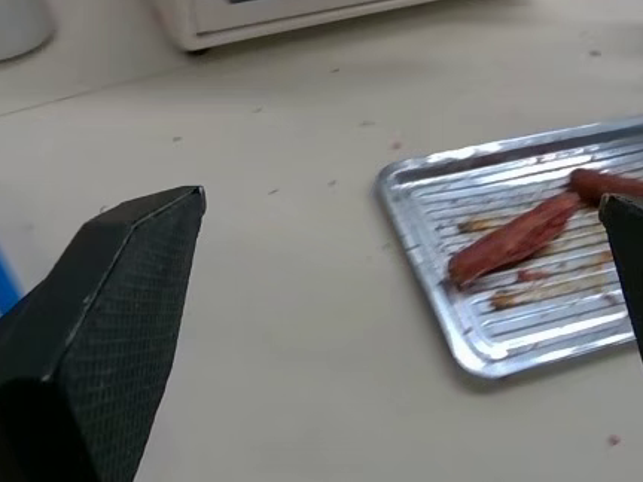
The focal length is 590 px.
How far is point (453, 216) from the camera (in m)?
0.331
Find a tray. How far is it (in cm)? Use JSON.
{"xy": [506, 328], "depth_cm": 27.5}
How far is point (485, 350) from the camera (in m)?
0.267
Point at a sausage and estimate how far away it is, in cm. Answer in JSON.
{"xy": [514, 243], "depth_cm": 30.9}
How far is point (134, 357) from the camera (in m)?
0.073
